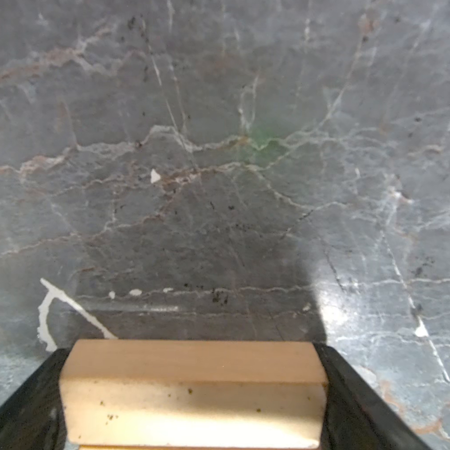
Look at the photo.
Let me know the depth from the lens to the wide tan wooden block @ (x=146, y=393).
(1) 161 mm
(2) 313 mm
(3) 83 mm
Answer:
3
